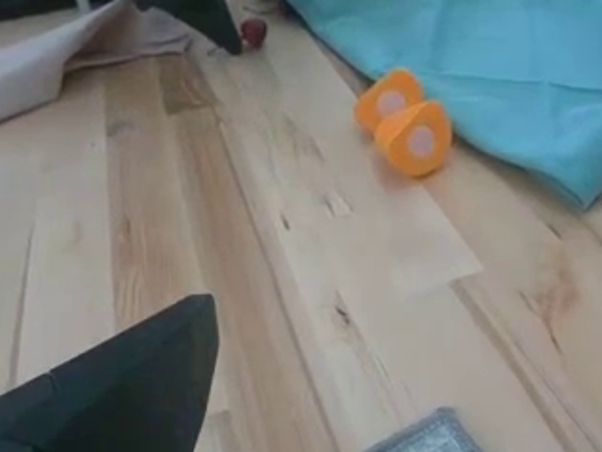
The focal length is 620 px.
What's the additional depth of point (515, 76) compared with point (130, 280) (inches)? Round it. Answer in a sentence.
I'd say 3 inches.
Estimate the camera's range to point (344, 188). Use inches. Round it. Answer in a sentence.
The depth is 14 inches.
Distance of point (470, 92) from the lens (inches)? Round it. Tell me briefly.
16 inches.
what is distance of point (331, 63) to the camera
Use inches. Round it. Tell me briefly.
Estimated at 19 inches.
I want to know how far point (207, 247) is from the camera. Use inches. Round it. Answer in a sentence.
Point (207, 247) sits about 13 inches away.
